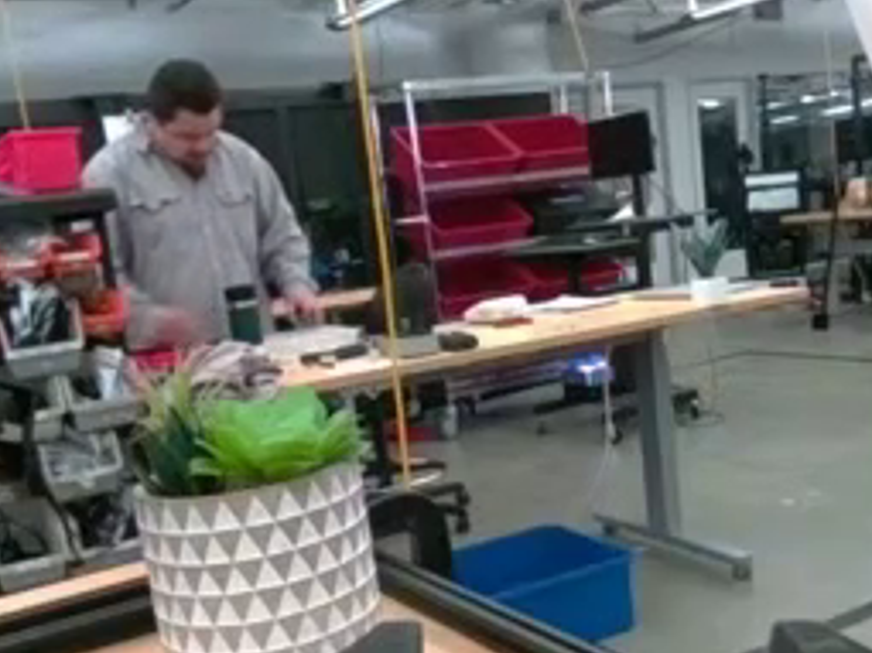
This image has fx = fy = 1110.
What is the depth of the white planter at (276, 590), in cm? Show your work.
Real span ≈ 12.2 cm
Opposite edges: (153, 607), (374, 577)
Span in pixels = √((374 − 153)² + (607 − 577)²) = 223 px
Distance = focal length × real span / span in pixels = 1110 × 12.2 / 223 = 60.7 cm
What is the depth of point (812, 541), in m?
3.189
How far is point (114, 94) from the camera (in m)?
4.978
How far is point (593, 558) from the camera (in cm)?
275.9
